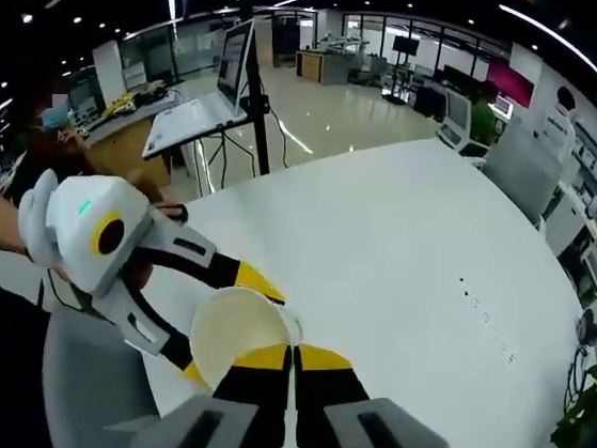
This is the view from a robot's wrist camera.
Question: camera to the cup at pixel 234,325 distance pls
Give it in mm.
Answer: 126mm

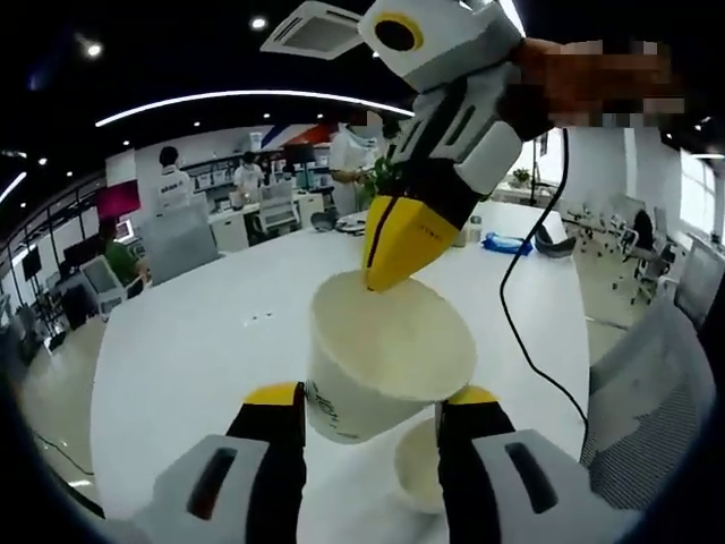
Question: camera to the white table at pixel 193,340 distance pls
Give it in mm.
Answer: 397mm

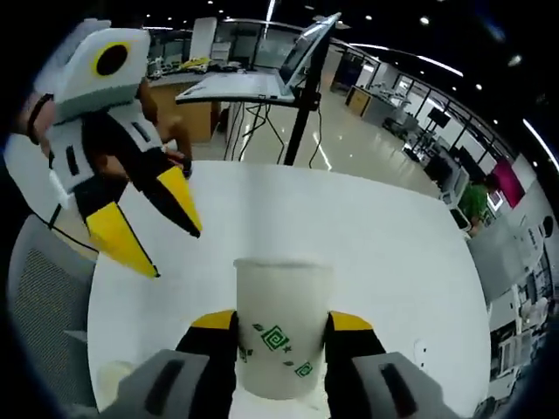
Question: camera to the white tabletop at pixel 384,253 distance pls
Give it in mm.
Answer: 344mm

